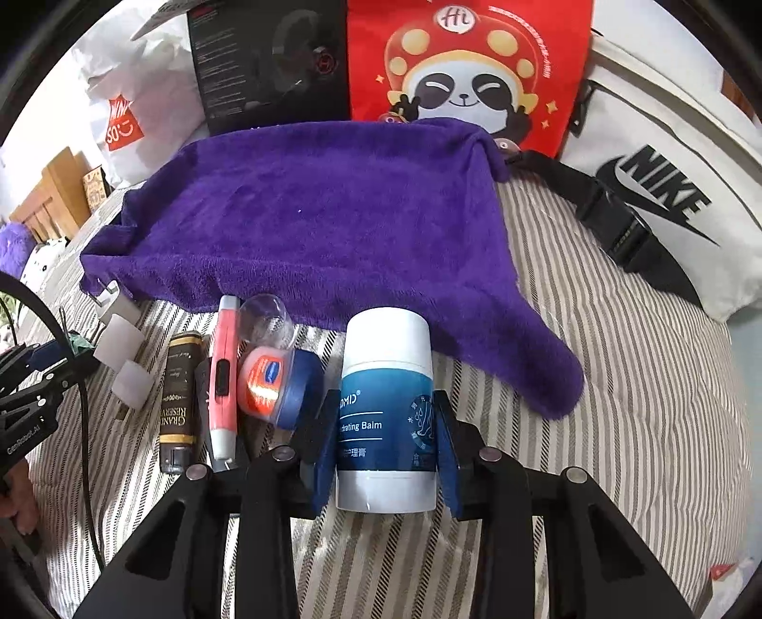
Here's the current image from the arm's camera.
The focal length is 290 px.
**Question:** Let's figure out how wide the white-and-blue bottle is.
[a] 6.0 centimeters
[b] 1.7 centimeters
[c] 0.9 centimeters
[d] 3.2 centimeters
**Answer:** d

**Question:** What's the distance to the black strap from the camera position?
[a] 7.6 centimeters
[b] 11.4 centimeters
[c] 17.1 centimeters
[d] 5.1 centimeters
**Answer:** c

